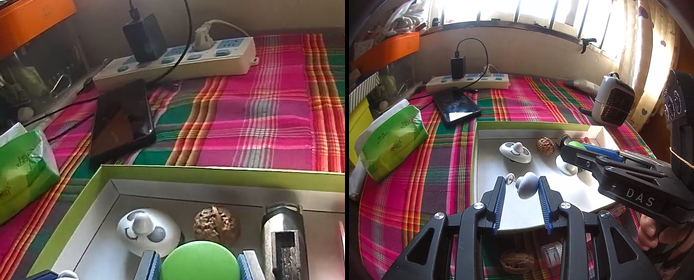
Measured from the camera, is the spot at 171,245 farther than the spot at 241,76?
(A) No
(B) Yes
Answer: A
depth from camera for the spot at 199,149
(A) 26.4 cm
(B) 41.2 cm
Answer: A
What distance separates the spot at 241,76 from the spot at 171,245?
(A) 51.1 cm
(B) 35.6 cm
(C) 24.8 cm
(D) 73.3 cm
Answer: C
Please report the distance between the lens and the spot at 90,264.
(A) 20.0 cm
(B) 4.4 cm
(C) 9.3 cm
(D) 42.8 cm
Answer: A
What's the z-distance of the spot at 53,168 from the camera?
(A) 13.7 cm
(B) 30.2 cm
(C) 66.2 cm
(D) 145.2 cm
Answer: B
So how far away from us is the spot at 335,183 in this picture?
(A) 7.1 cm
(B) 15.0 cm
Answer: B
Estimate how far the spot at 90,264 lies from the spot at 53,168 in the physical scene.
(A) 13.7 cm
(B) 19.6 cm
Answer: A
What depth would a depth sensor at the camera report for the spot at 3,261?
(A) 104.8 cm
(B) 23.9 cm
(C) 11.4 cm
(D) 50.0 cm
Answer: B
